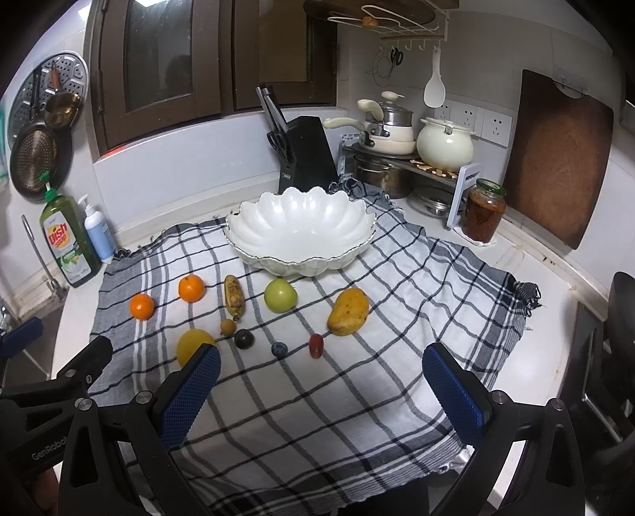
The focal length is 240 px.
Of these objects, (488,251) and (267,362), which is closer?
(267,362)

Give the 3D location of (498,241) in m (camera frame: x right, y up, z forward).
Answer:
(0.488, 0.088, 0.541)

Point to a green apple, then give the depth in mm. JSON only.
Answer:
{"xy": [281, 295], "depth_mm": 337}

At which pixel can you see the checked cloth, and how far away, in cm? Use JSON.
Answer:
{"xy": [357, 397], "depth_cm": 26.0}

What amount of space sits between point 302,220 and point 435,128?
16.23 inches

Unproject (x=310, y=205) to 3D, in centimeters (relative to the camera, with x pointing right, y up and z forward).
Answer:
(-2.6, 15.8, 55.5)

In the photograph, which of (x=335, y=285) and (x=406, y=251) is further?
(x=406, y=251)

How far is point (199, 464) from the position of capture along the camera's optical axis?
7.22 inches

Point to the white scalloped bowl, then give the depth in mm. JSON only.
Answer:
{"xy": [301, 234], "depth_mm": 519}

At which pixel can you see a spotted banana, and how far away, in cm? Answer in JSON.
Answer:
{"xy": [233, 296], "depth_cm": 35.1}

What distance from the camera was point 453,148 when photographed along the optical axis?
48.3 cm

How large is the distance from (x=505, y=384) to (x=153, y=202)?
840 millimetres

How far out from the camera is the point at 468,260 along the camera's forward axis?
44.8 centimetres

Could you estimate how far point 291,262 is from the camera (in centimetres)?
35.4

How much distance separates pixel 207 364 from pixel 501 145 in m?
0.764

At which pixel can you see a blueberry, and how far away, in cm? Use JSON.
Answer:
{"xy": [279, 349], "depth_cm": 29.7}

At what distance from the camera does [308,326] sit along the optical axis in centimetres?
34.1

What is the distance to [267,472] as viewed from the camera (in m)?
0.188

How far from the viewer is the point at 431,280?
0.416m

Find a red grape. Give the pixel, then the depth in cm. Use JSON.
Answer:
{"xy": [316, 344], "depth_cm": 30.3}

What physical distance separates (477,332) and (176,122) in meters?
0.801

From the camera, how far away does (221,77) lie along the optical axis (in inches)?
18.59

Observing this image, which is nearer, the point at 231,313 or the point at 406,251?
the point at 231,313
